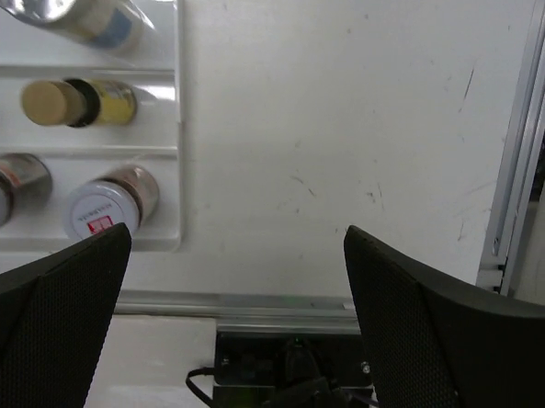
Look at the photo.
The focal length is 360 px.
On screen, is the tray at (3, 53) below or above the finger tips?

above

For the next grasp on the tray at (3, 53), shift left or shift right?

left

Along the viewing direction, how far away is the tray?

around 14 in

